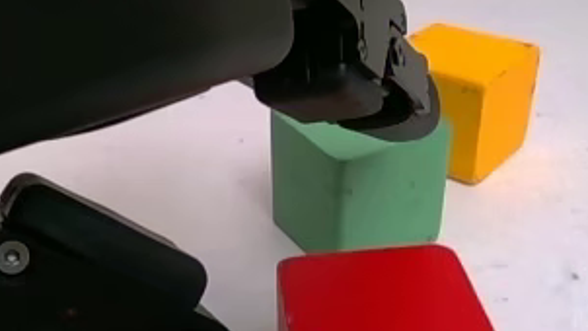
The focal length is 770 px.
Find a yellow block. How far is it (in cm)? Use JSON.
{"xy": [485, 73], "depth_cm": 28.4}
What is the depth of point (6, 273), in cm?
8.5
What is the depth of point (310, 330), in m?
0.18
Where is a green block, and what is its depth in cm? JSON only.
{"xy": [351, 189], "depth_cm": 24.1}
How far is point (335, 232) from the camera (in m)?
0.25
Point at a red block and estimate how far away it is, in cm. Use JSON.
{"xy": [398, 312], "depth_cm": 18.0}
